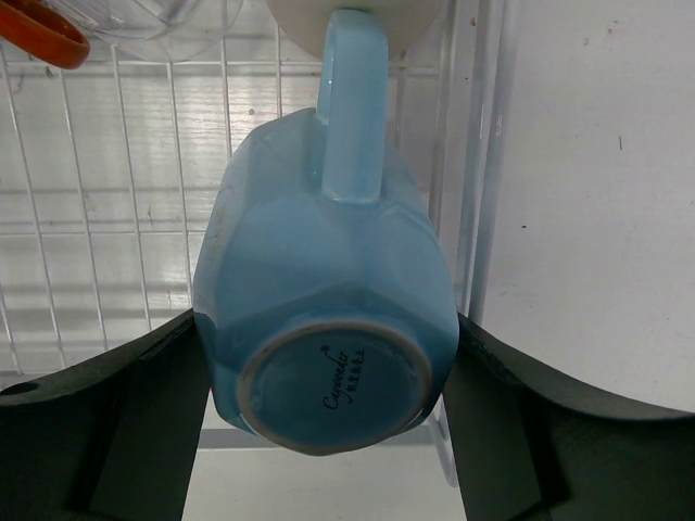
Along the viewing direction, how far away is the spot at (x=74, y=210)?

267 millimetres

What is the distance between the camera and the spot at (x=153, y=389)?

95 millimetres

Is the spot at (x=508, y=278) out past 500 millimetres from the camera?

No

What depth would a depth sensor at the camera report for the spot at (x=378, y=269)?

97 millimetres

I'd like the distance from the camera to the spot at (x=510, y=435).

82 millimetres

What's the depth to the spot at (x=653, y=160)?

267 millimetres

How far does the camera sit from the spot at (x=42, y=185)?

262 millimetres

